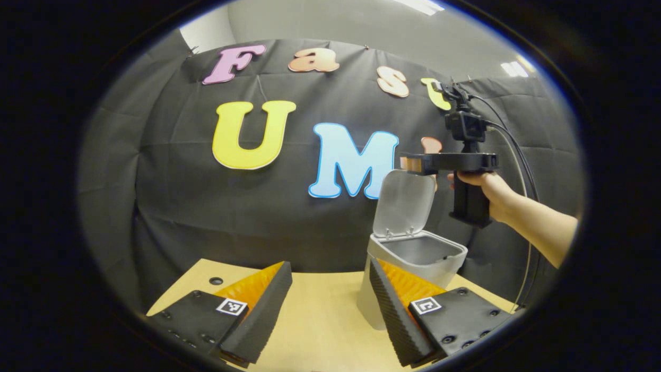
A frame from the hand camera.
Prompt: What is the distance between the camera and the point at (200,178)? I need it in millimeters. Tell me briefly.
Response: Its depth is about 571 mm.

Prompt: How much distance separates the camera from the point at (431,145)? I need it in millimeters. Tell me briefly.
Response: Around 805 mm.

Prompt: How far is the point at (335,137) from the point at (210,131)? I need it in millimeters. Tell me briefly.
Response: About 552 mm.

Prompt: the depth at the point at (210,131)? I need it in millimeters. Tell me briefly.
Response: Its depth is about 569 mm.

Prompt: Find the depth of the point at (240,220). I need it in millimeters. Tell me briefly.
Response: About 618 mm.

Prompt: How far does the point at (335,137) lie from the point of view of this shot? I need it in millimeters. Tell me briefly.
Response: Looks like 679 mm.

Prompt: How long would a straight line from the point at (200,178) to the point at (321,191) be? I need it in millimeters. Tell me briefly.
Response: Best guess: 530 mm.

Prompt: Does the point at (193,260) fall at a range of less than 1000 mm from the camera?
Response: yes

